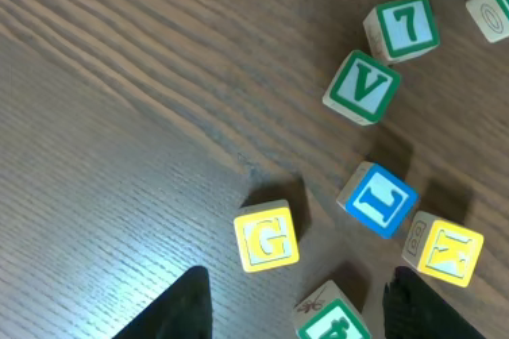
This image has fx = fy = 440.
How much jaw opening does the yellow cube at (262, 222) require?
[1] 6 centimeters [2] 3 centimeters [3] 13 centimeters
[2]
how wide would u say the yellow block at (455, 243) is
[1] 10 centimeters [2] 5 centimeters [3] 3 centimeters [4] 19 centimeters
[3]
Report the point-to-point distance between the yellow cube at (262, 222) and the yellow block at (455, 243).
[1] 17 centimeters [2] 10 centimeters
[2]
